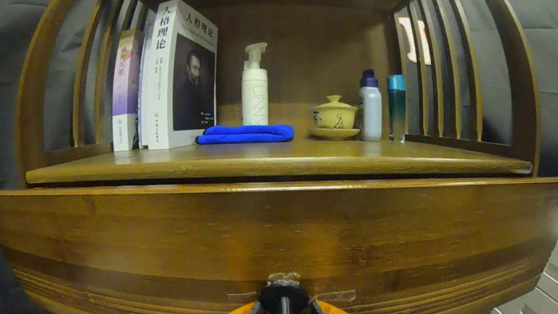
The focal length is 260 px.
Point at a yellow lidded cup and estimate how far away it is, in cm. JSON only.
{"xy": [334, 114], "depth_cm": 38.4}
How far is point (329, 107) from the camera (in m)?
0.38
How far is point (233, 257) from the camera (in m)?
0.15
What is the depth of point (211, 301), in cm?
16.0
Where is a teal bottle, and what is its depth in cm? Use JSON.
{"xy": [396, 106], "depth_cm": 41.9}
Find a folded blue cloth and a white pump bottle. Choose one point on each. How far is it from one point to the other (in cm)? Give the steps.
Folded blue cloth: at (245, 133), depth ≈ 37.0 cm
White pump bottle: at (255, 86), depth ≈ 38.7 cm
Offset in the image plane ≈ 9.9 cm
Depth offset = 38.7 - 37.0 = 1.7 cm
Total distance = sqrt(offset in the image plane^2 + depth offset^2) = sqrt(9.9^2 + 1.7^2) = 10.0 cm
